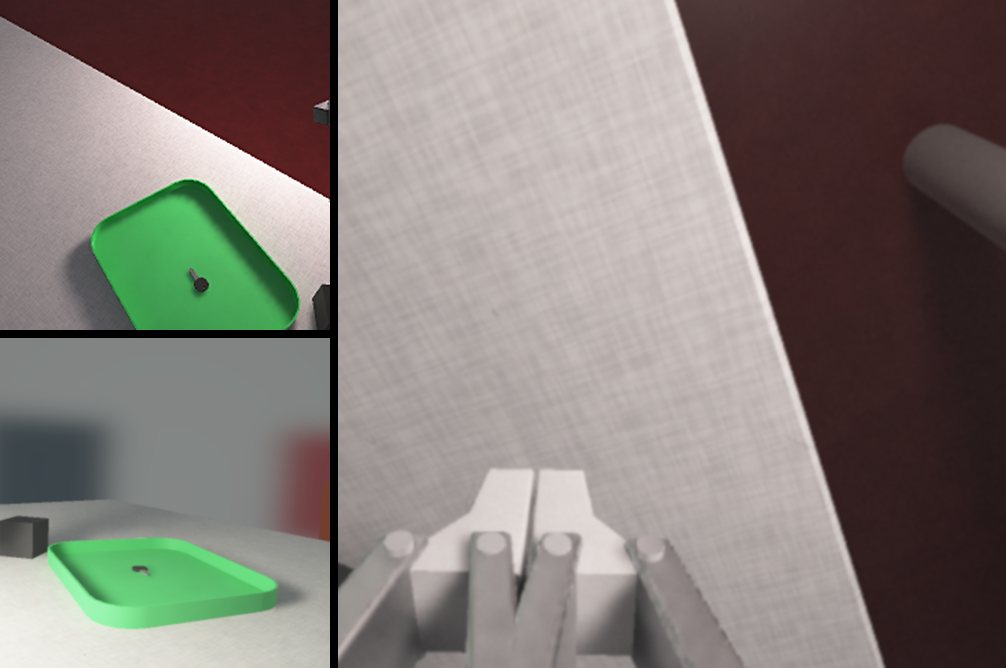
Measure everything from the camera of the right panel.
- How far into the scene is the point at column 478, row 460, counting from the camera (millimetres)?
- It's 204 millimetres away.
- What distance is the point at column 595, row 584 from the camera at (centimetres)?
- Depth: 11 centimetres.
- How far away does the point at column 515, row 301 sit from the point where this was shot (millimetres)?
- Approximately 181 millimetres.
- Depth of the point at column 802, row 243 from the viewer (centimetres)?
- I'd estimate 106 centimetres.
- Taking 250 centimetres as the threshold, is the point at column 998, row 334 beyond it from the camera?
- No
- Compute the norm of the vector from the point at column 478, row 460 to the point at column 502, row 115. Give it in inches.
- Looks like 4 inches.
